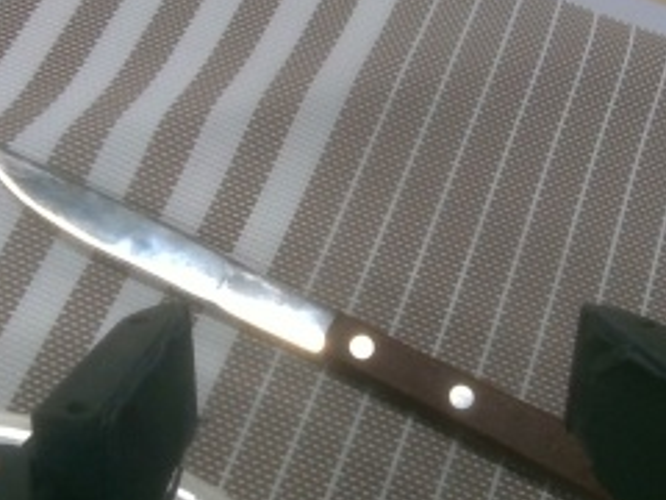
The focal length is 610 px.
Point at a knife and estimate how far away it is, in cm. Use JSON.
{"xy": [320, 334], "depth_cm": 16.3}
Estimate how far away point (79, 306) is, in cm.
16.4
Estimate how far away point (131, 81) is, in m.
0.186
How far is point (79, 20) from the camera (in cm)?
19.2
